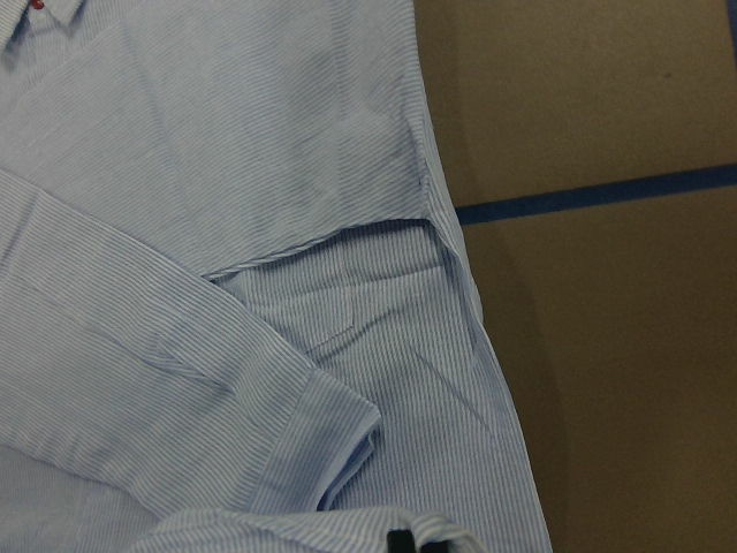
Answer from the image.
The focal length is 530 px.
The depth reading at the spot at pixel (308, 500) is 0.29 m.
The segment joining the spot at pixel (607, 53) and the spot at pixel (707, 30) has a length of 0.04 m.
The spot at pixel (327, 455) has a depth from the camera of 0.29 m.
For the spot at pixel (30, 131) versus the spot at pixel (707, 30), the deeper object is the spot at pixel (30, 131).
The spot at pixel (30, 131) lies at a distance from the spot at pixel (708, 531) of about 0.46 m.
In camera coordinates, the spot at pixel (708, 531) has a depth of 0.24 m.
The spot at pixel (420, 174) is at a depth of 0.28 m.
